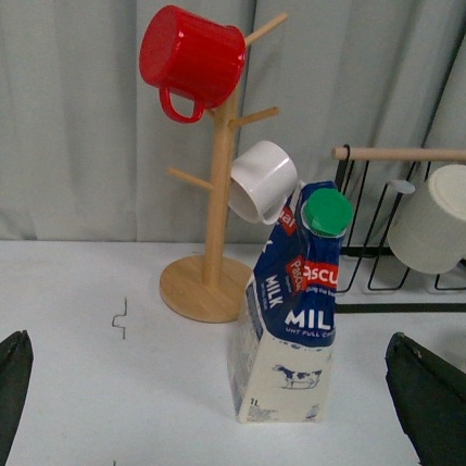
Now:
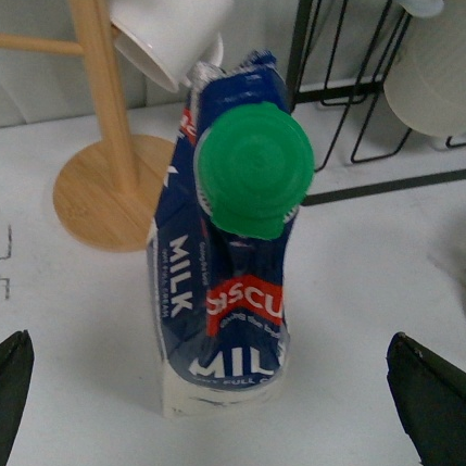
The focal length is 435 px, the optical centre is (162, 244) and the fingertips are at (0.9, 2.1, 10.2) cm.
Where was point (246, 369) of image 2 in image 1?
[315, 325]
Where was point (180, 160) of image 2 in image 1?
[276, 237]
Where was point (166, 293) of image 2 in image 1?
[265, 300]
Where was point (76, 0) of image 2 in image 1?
[218, 160]
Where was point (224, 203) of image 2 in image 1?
[317, 220]
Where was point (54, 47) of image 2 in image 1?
[201, 182]
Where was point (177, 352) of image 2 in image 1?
[275, 319]
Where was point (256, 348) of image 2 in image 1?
[322, 309]
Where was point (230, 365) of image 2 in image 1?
[308, 319]
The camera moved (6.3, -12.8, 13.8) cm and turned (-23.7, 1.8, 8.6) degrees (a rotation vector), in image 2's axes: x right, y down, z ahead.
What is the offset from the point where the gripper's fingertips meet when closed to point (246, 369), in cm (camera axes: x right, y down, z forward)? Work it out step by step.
Match in image 1: (315, 325)
Lens distortion: small
Corrected for the turn = (315, 325) rotated by (23.7, -1.8, -8.6) degrees = (299, 120)
Disparity in y = 120 − 369 = -249 px
Pixels from centre = 120 − 244 = -124 px
Depth = (focal length × move down − pixels from centre × move ahead) / disparity = (435 × (-12.8) − (-124) × 13.8) / (-249) = (-5568 − (-1711.2)) / (-249) = -3856.8 / (-249) = 15.5 cm
Right of the camera = (x − centre x) × depth / focal length = (246 − 162) × 15.5 / 435 = 3.0 cm
Down from the camera = (y − centre y) × depth / focal length = (369 − 244) × 15.5 / 435 = 4.5 cm
Offset = (right, down, depth) − fingertips = (3.0, 4.5, 15.5) − (0.9, 2.1, 10.2) = (2.1, 2.4, 5.3) cm
Between the fingers? no
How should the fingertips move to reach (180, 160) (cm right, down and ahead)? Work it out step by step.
Match in image 1: (276, 237)
Lens distortion: small
Corrected for the turn = (276, 237) rotated by (23.7, -1.8, -8.6) degrees = (256, 27)
Disparity in y = 27 − 160 = -133 px
Pixels from centre = 27 − 244 = -217 px
Depth = (focal length × move down − pixels from centre × move ahead) / disparity = (435 × (-12.8) − (-217) × 13.8) / (-133) = (-5568 − (-2994.6)) / (-133) = -2573.4 / (-133) = 19.3 cm
Right of the camera = (x − centre x) × depth / focal length = (180 − 162) × 19.3 / 435 = 0.8 cm
Down from the camera = (y − centre y) × depth / focal length = (160 − 244) × 19.3 / 435 = -3.7 cm
Offset = (right, down, depth) − fingertips = (0.8, -3.7, 19.3) − (0.9, 2.1, 10.2) = (-0.1, -5.8, 9.1) cm
Between the fingers? no
